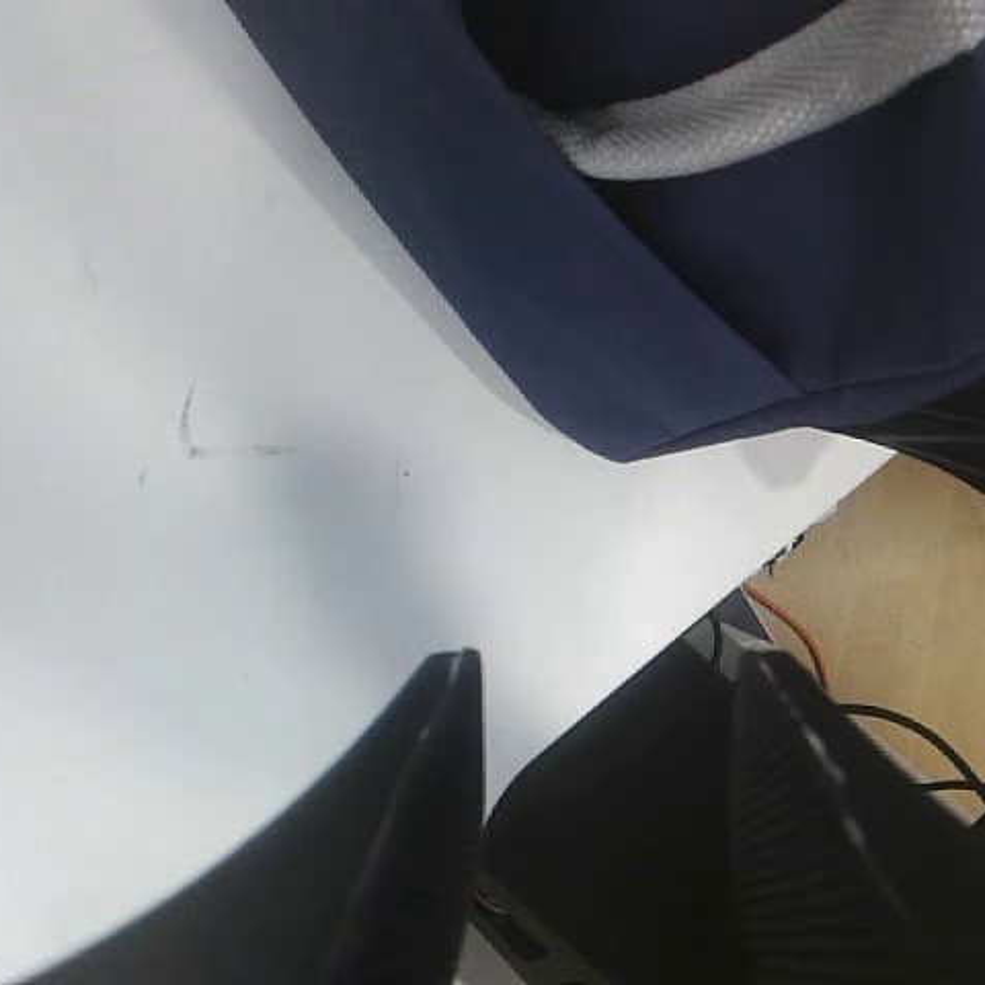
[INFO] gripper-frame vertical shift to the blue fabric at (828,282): Up by 3.6 centimeters.
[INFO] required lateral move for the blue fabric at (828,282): Right.
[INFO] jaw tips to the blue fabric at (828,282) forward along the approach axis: 10.3 centimeters.
